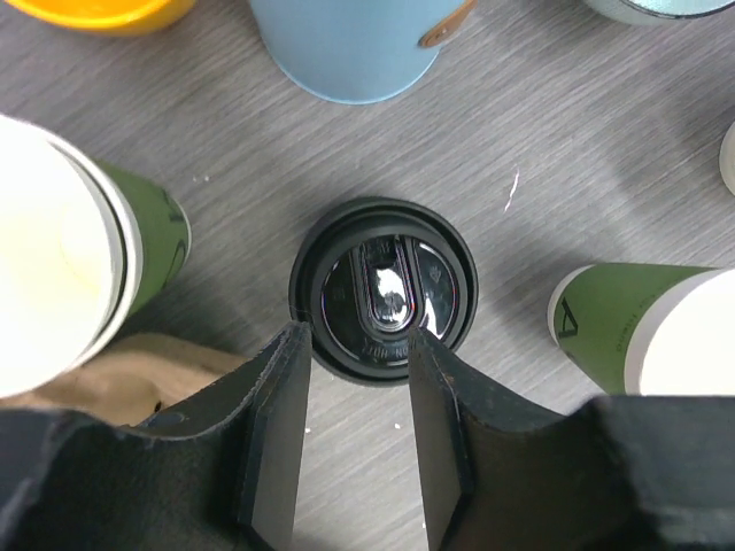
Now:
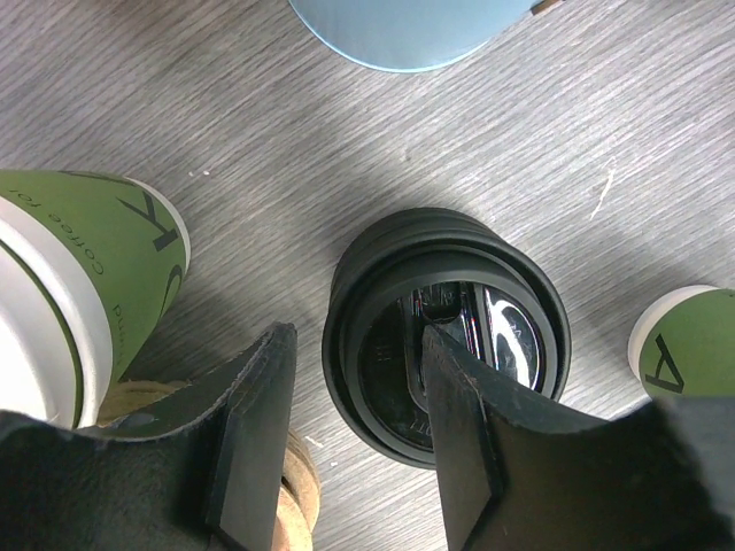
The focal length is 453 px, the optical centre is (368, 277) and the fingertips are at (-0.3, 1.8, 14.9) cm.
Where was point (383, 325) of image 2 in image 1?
[337, 272]
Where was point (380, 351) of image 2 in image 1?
[336, 292]
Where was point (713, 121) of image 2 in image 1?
[586, 137]
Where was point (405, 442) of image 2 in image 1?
[360, 362]
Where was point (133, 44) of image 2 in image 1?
[157, 84]
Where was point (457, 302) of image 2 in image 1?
[392, 250]
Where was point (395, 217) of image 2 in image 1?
[349, 203]
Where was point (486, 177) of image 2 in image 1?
[421, 180]
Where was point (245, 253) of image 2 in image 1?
[234, 242]
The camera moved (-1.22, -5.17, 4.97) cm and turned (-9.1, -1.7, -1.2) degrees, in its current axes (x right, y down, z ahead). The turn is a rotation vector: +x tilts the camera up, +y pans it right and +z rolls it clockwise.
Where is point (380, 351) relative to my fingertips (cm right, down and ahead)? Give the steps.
In image 1: (336, 292)
Lens distortion: small
Without the rotation = (336, 292) rotated by (9.1, 1.7, 1.2) degrees = (350, 219)
Parallax in y = 219 - 351 = -132 px
Pixels from centre = 219 - 277 = -58 px
Depth = (focal length × move down - pixels from centre × move ahead) / parallax = (453 × (-5.17) - (-58) × 4.97) / (-132) = (-2342.01 - (-288.26)) / (-132) = -2053.75 / (-132) = 15.6 cm
Right of the camera = (x - centre x) × depth / focal length = (380 - 368) × 15.6 / 453 = 0.4 cm
Down from the camera = (y - centre y) × depth / focal length = (351 - 277) × 15.6 / 453 = 2.5 cm
From the fingertips = (right, down, depth) - fingertips = (0.4, 2.5, 15.6) - (-0.3, 1.8, 14.9) = (0.7, 0.7, 0.7) cm
Would closing now pinch that exact spot? yes
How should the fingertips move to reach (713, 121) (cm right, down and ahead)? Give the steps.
In image 1: (586, 137)
Lens distortion: small
Without the rotation = (586, 137) rotated by (9.1, 1.7, 1.2) degrees = (622, 56)
Parallax in x = 622 - 713 = -91 px
Pixels from centre = 622 - 368 = 254 px
Depth = (focal length × move right - pixels from centre × move ahead) / parallax = (453 × (-1.22) - 254 × 4.97) / (-91) = (-552.66 - 1262.38) / (-91) = -1815.04 / (-91) = 19.9 cm
Right of the camera ≈ 15.4 cm
Down from the camera ≈ -7.0 cm
From the fingertips = (right, down, depth) - fingertips = (15.4, -7.0, 19.9) - (-0.3, 1.8, 14.9) = (15.7, -8.8, 5.0) cm
Would closing now pinch that exact spot? no
